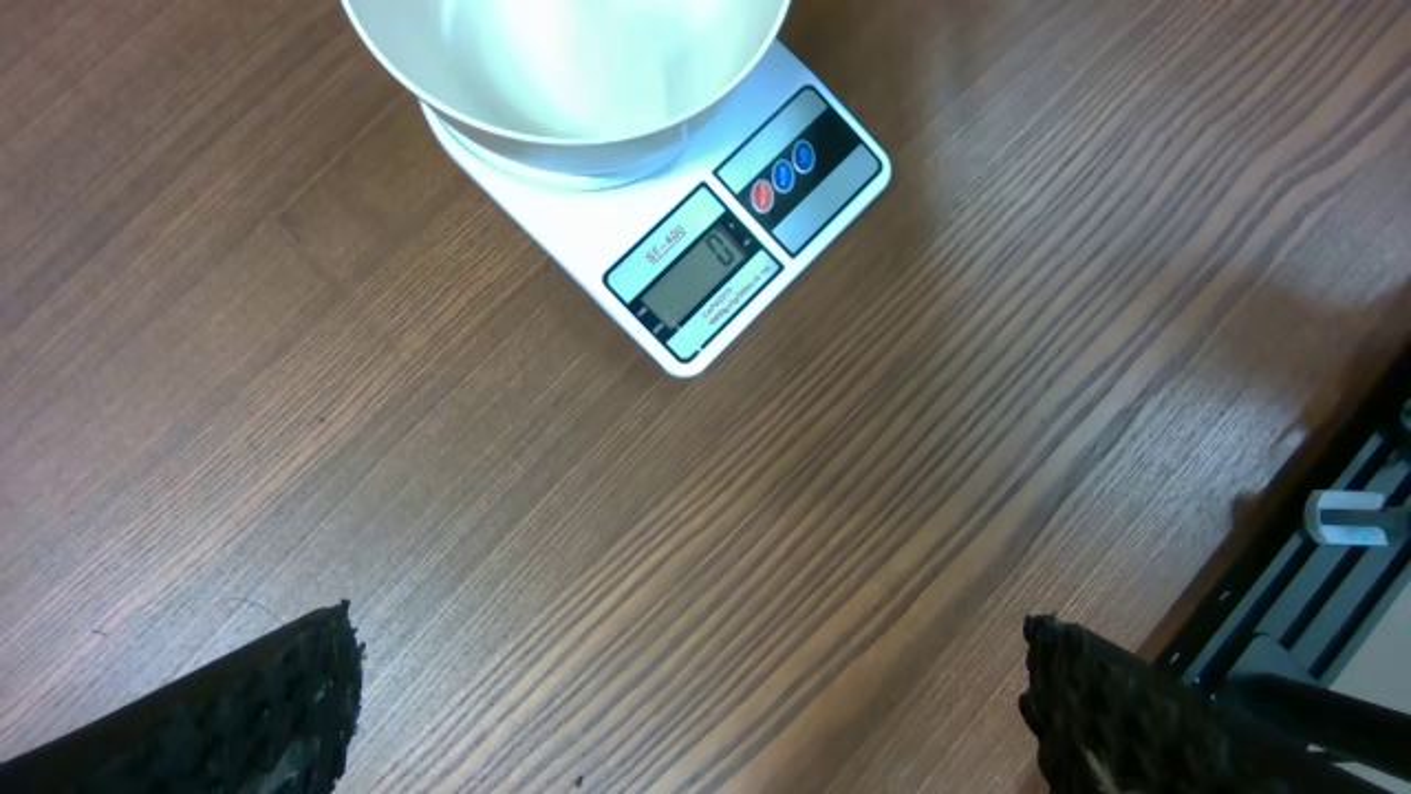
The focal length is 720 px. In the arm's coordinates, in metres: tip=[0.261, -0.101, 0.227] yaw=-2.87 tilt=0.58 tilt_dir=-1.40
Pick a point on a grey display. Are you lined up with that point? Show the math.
Grey display: pixel (711, 263)
Spot straight below the gripper: (673, 534)
Offset right in the image ≈ 0.016 m
Offset up in the image ≈ 0.124 m
Image right, in the arm's axes = (cos(yaw), sin(yaw)) = (cos(-2.87), sin(-2.87)) = (-0.963, -0.268)
Image up, in the arm's axes = (-sin(yaw), cos(yaw)) = (0.268, -0.963)
Move = offset right × image right + offset up × image up = 0.016 × (-0.963, -0.268) + 0.124 × (0.268, -0.963) = (0.018, -0.124) m
New position = tip + move = (0.261, -0.101) + (0.018, -0.124) = (0.279, -0.225) m
Length of the move = √(0.018² + (-0.124)²) = 0.125 m
Lined up (within 0.02 m)? 0.125 ≥ 0.02, so no
